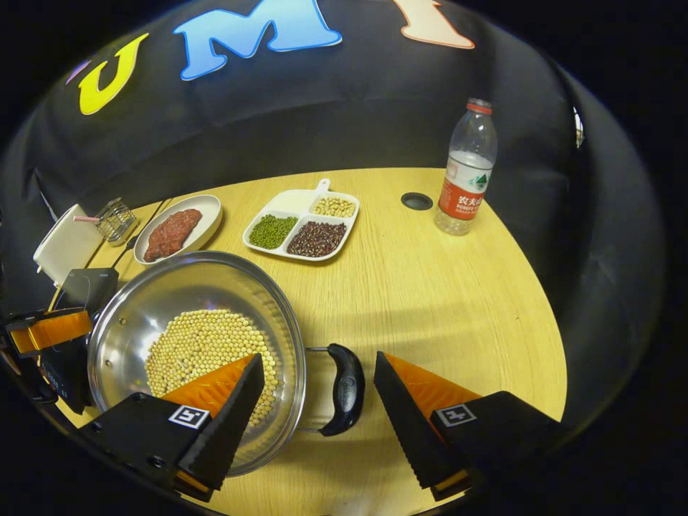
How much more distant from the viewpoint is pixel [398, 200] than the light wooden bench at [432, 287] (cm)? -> approx. 13 centimetres
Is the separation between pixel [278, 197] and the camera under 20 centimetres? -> no
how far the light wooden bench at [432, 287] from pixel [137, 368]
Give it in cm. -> approx. 39 centimetres
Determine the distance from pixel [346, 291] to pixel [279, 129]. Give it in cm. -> approx. 41 centimetres
